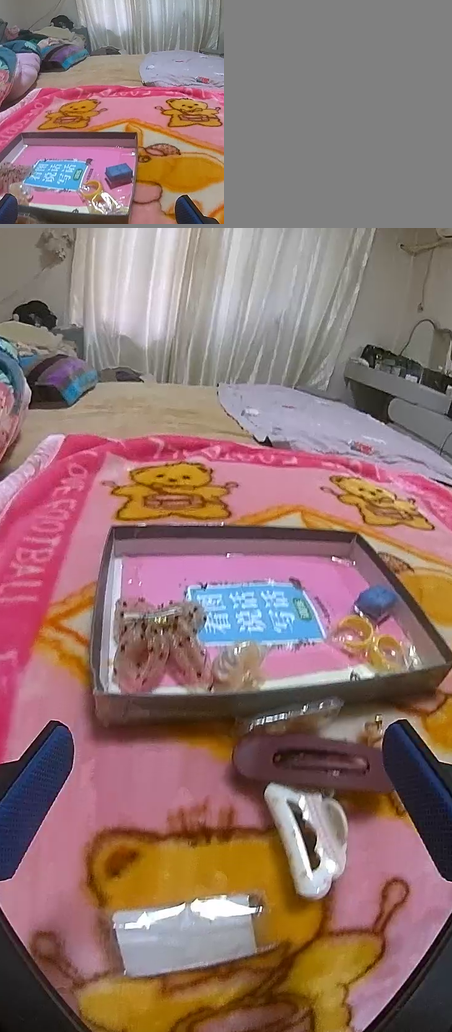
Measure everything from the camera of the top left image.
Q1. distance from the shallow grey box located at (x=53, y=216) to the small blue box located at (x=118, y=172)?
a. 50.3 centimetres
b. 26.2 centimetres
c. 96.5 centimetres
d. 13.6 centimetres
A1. d. 13.6 centimetres

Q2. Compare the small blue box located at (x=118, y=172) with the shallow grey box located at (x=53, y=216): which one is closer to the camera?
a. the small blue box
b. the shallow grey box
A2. b. the shallow grey box

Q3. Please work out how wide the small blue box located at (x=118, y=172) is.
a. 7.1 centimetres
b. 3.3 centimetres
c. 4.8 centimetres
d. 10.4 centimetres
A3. c. 4.8 centimetres

